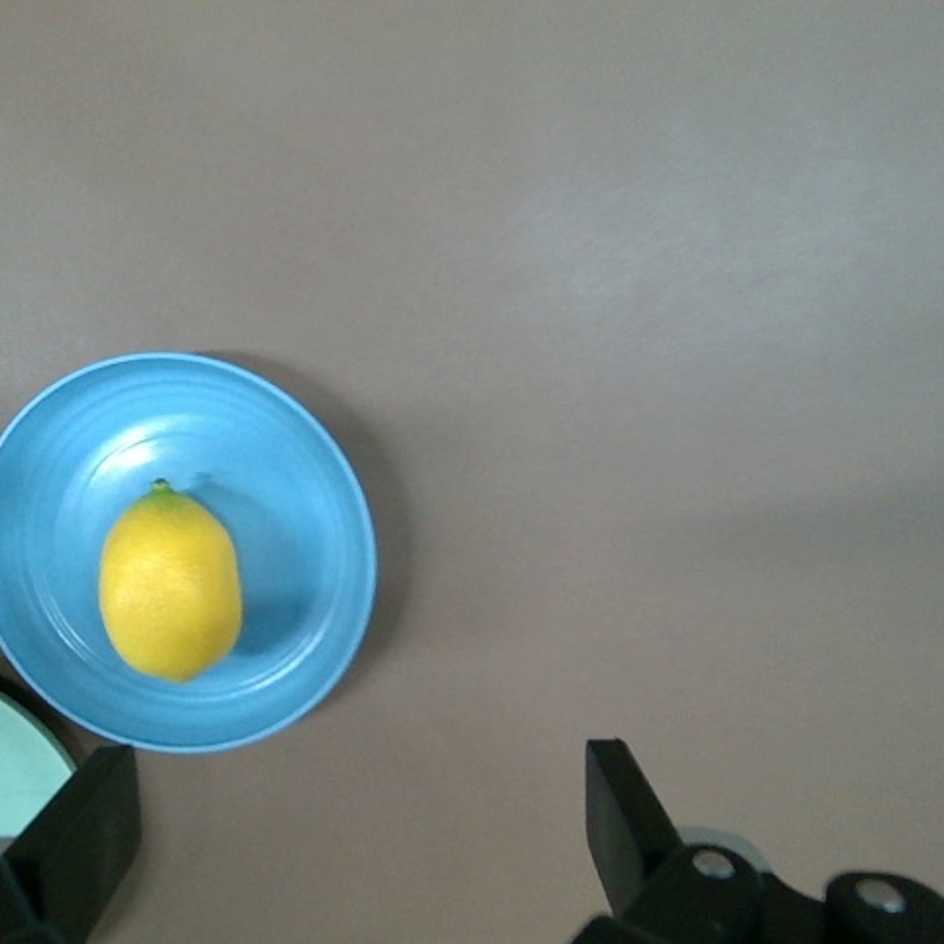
Operator: 0.1 metres wide hole, the lemon pass or not
(Y/N)
Robot: Y
Operator: How much distance lies between the lemon at (170, 598) and the blue plate at (193, 421), point to point in m?
Robot: about 0.088 metres
